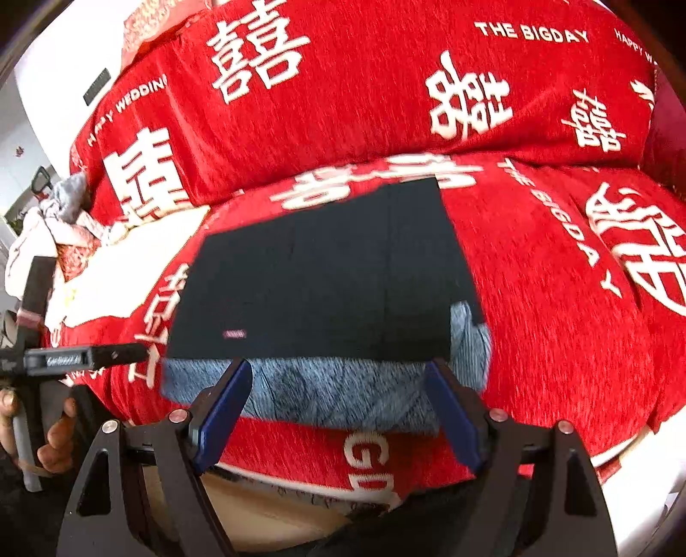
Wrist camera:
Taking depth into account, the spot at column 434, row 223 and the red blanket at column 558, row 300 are 13.8 cm apart.
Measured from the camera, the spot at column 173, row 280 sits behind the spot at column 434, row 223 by 19.0 cm.
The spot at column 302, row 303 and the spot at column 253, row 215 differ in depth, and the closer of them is the spot at column 302, row 303.
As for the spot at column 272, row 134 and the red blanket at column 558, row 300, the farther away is the spot at column 272, row 134.
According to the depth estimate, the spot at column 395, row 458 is 17.0 cm from the camera.
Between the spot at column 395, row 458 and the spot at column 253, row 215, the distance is 42.3 cm.
